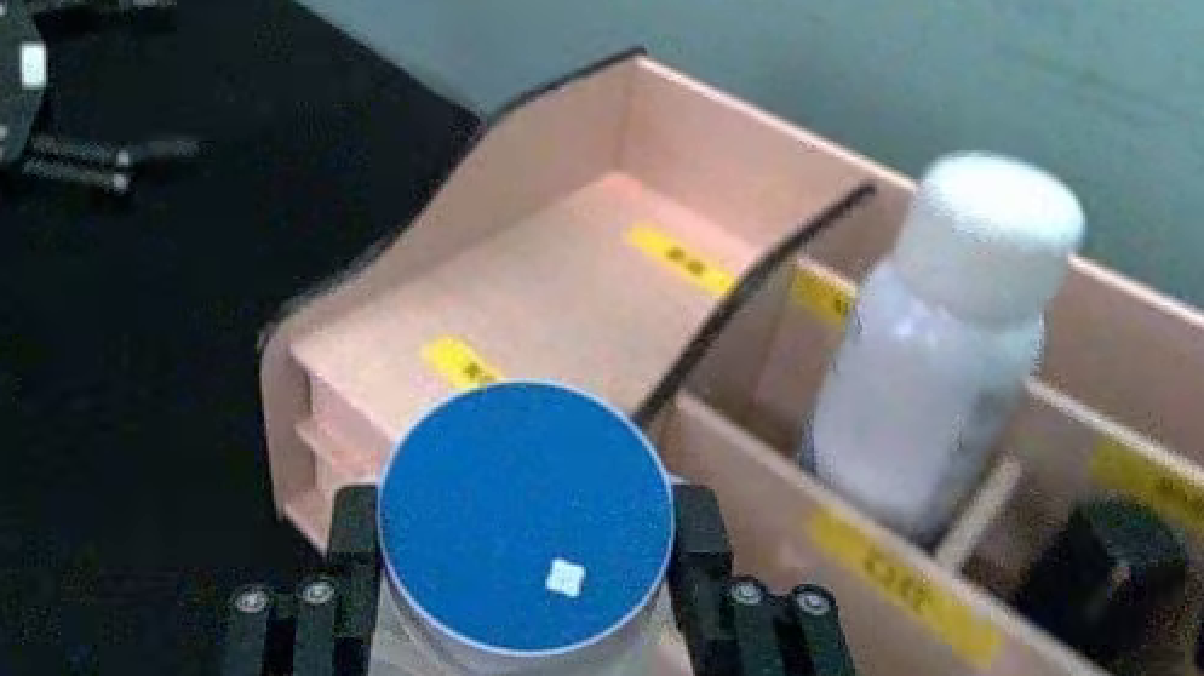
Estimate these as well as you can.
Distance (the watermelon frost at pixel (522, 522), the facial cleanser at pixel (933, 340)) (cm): 12.7
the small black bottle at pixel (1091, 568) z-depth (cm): 22.7
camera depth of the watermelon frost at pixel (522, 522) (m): 0.148
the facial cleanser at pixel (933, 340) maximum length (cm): 9.9
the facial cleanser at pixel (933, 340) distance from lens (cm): 22.4
